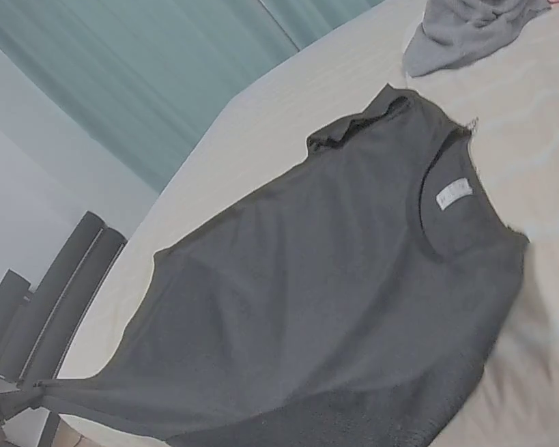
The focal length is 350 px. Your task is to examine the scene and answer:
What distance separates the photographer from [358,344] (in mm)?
235

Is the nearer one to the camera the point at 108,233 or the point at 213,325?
the point at 213,325

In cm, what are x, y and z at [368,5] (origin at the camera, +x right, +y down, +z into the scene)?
(35.5, -102.8, 151.7)

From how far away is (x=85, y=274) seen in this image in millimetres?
2298

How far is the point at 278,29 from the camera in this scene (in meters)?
1.748

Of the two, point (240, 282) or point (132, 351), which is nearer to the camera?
point (240, 282)

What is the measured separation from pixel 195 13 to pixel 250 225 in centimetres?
175.8

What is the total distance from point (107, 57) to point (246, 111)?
150.3 centimetres

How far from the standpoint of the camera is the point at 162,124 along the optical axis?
2436 millimetres

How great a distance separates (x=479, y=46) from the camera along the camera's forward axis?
400 millimetres

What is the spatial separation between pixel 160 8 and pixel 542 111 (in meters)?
2.099

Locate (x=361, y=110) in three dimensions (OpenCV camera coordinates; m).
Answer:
(0.121, -0.178, 0.540)

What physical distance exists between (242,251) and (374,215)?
21.2 centimetres

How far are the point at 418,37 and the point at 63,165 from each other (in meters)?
2.627

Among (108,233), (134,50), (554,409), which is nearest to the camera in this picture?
(554,409)

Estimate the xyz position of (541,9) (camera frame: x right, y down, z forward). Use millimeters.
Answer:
(364, -346, 403)

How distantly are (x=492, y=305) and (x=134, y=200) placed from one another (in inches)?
113.93

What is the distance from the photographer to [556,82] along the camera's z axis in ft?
0.927

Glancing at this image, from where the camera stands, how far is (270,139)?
0.763 m

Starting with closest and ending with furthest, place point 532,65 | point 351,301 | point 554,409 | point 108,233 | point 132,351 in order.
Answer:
point 554,409
point 351,301
point 532,65
point 132,351
point 108,233

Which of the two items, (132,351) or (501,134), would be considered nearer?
(501,134)

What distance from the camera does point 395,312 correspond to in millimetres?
231

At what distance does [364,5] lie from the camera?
1.526 metres
